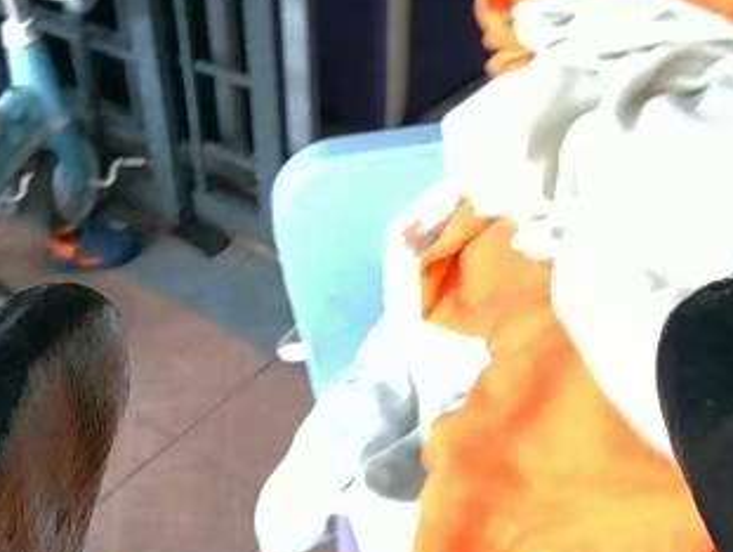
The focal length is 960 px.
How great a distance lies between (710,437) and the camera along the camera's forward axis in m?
0.093

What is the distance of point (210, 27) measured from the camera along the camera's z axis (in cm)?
124.0

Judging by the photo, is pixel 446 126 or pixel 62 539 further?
pixel 446 126

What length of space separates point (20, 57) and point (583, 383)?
115.0cm

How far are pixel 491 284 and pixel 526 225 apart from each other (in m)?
0.032

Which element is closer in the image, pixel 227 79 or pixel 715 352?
pixel 715 352

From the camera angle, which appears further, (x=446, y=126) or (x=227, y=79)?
(x=227, y=79)

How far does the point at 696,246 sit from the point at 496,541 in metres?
0.109

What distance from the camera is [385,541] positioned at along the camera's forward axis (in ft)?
1.027

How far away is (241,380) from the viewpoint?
3.887 feet

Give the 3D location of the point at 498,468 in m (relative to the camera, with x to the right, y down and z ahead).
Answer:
(0.038, 0.056, 0.282)

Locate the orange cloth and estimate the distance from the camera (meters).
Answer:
(566, 475), 0.271 meters

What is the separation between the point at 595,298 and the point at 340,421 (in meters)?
0.167

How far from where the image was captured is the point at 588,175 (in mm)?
258

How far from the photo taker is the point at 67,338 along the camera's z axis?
8.5cm

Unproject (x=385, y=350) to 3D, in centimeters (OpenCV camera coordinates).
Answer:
(0.8, 3.2, 41.6)

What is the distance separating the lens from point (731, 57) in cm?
24.3

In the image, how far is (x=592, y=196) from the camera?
0.256m
